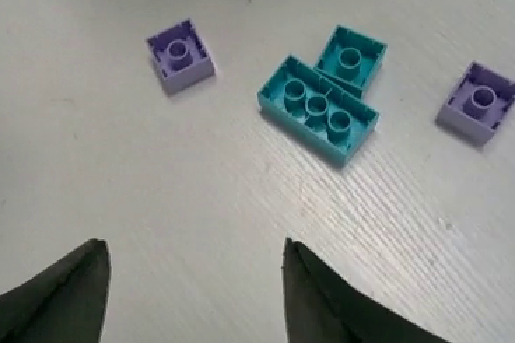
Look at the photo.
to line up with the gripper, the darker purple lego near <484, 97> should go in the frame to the left.
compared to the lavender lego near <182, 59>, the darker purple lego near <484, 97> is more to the right in this shot.
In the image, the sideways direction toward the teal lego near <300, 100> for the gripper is right.
